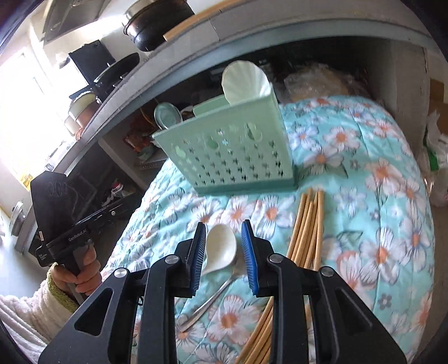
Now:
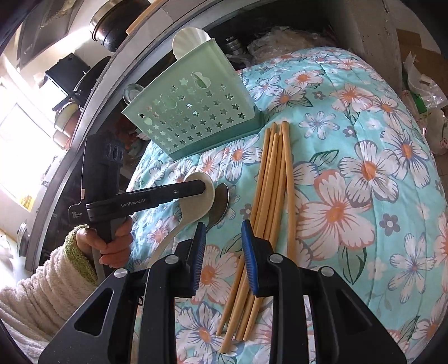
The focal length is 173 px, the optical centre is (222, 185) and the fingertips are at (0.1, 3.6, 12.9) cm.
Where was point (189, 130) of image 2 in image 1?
[223, 173]
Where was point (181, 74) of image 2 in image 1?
[232, 120]
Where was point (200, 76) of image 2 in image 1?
[252, 127]
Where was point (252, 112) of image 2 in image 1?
[291, 171]
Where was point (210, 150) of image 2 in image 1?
[240, 195]
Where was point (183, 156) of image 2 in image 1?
[210, 193]
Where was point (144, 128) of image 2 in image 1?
[175, 158]
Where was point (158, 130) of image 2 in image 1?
[189, 164]
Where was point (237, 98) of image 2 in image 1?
[282, 157]
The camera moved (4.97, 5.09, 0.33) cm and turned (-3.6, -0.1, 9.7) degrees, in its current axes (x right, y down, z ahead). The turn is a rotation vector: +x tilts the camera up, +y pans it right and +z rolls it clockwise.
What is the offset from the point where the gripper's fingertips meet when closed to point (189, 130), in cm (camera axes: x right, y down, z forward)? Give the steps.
Same point in image 1: (223, 173)
Lens distortion: too large to triangulate
Estimated depth: about 25.7 cm
Right of the camera: about -5.1 cm
Down from the camera: about -8.5 cm
Offset = (right, down, depth) - fingertips = (-5.1, -8.5, 25.7) - (0.1, 3.6, 12.9) = (-5.2, -12.1, 12.8) cm
Is that point where the fingertips would close? no
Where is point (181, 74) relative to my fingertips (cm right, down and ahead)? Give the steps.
Same point in image 1: (232, 120)
Lens distortion: too large to triangulate
Estimated depth: about 17.8 cm
Right of the camera: about -5.1 cm
Down from the camera: about -13.7 cm
Offset = (right, down, depth) - fingertips = (-5.1, -13.7, 17.8) - (0.1, 3.6, 12.9) = (-5.2, -17.3, 4.9) cm
Is that point where the fingertips would close? no
